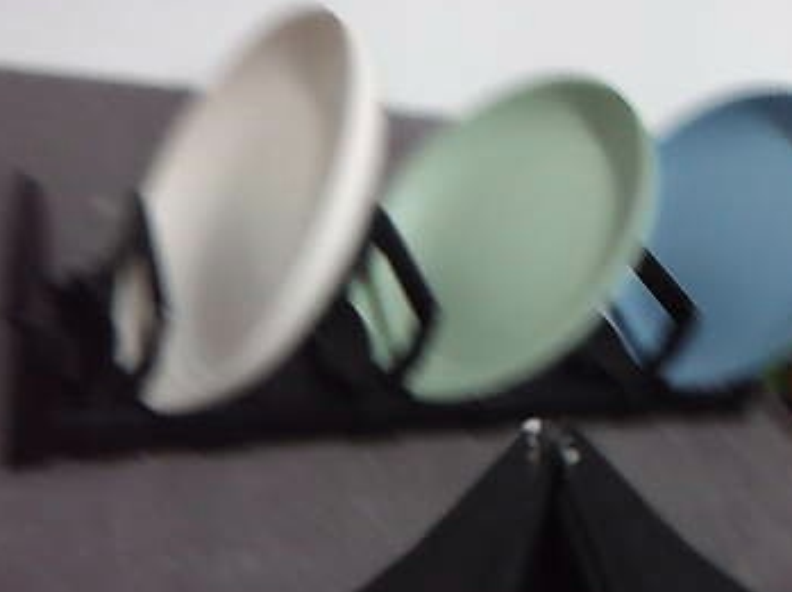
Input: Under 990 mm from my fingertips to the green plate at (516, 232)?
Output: yes
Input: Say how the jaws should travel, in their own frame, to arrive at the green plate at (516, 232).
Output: left: 20 mm, down: 120 mm, forward: 431 mm
